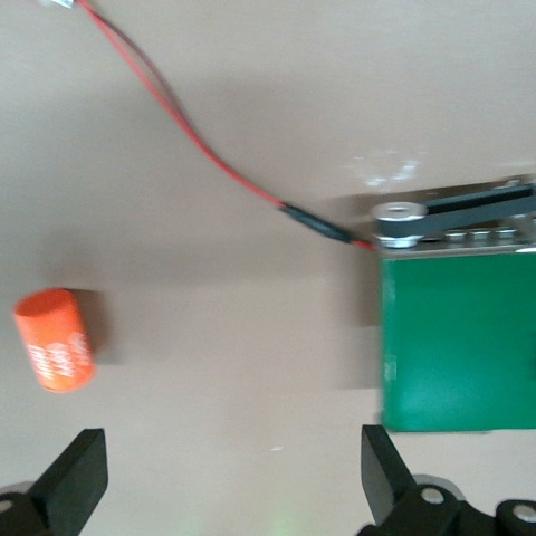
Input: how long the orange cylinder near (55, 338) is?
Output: 9.2 centimeters
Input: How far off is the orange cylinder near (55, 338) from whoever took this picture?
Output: 35.7 centimeters
